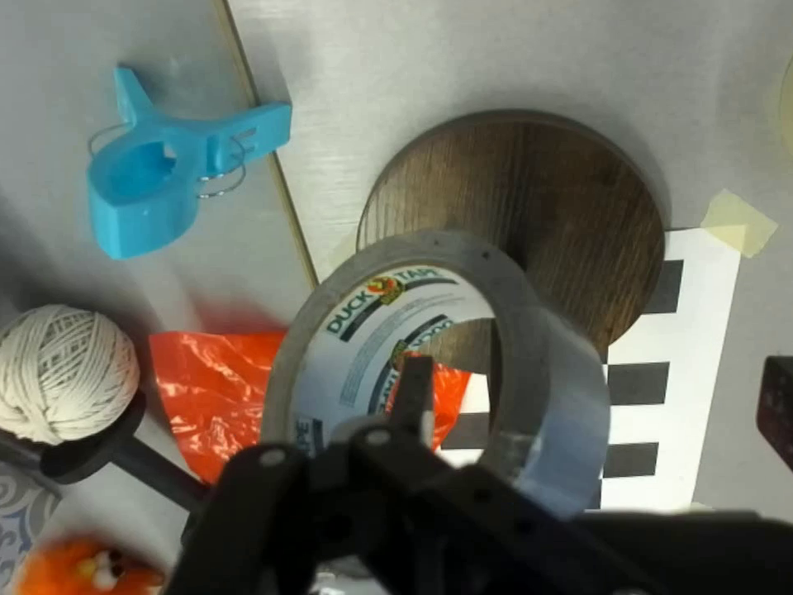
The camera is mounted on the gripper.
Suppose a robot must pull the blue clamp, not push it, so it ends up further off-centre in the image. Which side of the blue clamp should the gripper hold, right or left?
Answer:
left
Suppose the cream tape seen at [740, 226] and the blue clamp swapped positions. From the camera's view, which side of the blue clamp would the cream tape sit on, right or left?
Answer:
left
